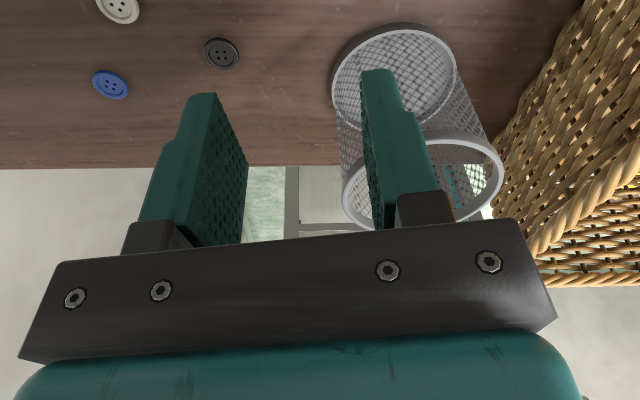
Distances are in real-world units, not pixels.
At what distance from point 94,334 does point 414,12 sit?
0.702ft

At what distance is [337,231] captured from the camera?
2.937 ft

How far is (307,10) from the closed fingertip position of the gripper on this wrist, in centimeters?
10.6

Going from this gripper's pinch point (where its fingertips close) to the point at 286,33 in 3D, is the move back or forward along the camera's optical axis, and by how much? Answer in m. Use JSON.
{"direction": "forward", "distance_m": 0.081}

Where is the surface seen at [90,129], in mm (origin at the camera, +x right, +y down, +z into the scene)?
(-173, -53, 264)

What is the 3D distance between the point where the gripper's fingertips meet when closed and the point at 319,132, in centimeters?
15.0

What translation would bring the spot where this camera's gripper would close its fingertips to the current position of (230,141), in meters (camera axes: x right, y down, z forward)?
(-0.023, 0.007, -0.006)

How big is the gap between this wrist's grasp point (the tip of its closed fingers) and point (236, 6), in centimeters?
11.1

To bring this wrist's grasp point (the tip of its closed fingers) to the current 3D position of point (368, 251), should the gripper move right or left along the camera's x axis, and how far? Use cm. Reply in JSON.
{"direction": "right", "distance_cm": 1.7}

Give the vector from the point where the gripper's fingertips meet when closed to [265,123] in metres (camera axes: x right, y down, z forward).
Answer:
(-0.033, -0.030, 0.138)

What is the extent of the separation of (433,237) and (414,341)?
0.76 inches

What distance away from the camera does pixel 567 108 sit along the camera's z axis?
0.20 meters

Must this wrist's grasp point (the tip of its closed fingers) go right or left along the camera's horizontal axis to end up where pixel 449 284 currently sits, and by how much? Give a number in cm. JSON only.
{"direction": "right", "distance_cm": 3.1}

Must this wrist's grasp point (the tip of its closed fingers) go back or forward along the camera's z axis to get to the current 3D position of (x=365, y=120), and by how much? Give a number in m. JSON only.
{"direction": "back", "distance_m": 0.025}

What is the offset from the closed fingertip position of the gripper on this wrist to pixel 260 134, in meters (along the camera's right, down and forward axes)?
(-0.039, -0.024, 0.147)

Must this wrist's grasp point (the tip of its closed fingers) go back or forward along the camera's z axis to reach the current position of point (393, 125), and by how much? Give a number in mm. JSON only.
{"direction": "back", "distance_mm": 35}

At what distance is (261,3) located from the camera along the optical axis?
19.4cm

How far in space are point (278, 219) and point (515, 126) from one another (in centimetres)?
184.1

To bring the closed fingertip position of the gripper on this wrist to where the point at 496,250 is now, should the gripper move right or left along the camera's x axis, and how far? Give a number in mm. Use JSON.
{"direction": "right", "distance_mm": 40}

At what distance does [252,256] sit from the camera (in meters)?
0.07
